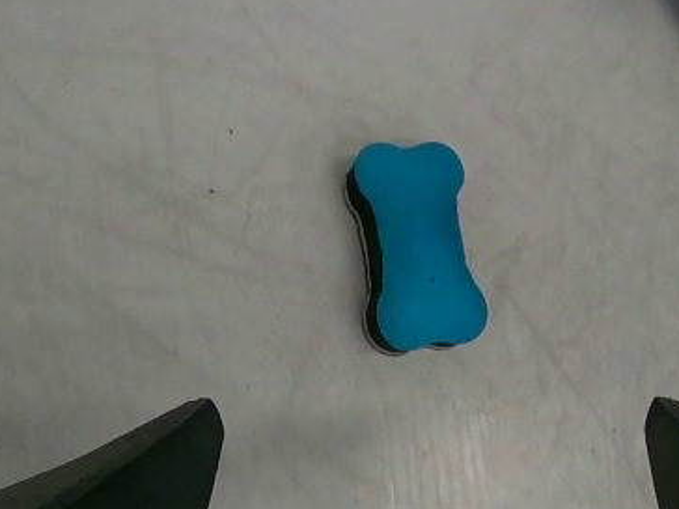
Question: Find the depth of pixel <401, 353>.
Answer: Roughly 25.3 cm from the viewpoint.

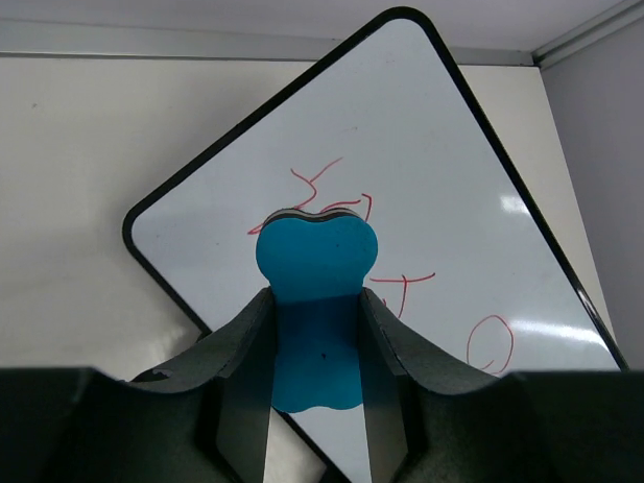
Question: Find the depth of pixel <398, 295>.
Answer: Roughly 25.4 cm from the viewpoint.

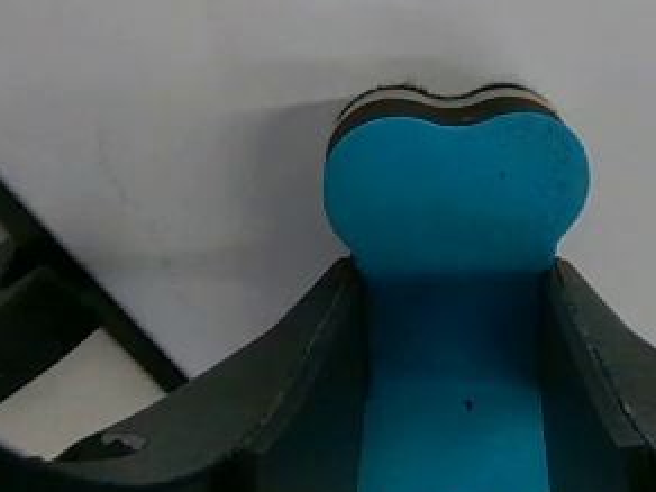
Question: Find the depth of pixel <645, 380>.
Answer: Roughly 9.0 cm from the viewpoint.

